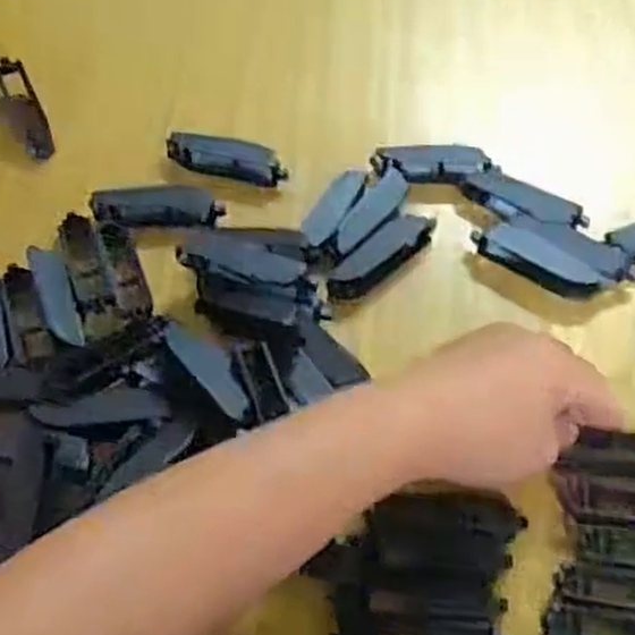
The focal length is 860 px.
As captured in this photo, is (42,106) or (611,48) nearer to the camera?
(42,106)

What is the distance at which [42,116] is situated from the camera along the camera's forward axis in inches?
21.09

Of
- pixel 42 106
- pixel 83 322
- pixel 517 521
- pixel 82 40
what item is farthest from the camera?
pixel 82 40

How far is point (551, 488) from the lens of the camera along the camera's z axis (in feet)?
1.31

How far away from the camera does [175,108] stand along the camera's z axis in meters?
0.56

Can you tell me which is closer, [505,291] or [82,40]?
[505,291]

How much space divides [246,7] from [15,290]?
0.29m

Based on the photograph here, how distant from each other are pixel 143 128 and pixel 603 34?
33.2cm

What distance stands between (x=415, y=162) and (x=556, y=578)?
25.4 cm

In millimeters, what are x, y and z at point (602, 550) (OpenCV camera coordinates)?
(129, 105, 388)

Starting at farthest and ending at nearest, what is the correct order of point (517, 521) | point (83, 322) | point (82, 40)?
1. point (82, 40)
2. point (83, 322)
3. point (517, 521)

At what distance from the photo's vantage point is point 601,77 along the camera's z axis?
583mm

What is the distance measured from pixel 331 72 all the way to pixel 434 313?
0.20 metres

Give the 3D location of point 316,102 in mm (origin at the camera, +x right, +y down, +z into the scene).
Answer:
(0, -143, 563)

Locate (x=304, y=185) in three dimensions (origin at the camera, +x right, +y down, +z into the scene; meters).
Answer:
(-0.008, -0.081, 0.522)

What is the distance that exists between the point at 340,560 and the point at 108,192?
0.26m

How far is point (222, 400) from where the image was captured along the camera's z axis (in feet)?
1.30

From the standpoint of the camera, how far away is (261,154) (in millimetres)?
512

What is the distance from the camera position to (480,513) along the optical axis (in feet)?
1.29

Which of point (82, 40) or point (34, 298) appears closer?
point (34, 298)

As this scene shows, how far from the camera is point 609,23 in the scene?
60.8 centimetres

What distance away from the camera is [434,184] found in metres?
0.51

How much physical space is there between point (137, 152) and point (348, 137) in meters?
0.13
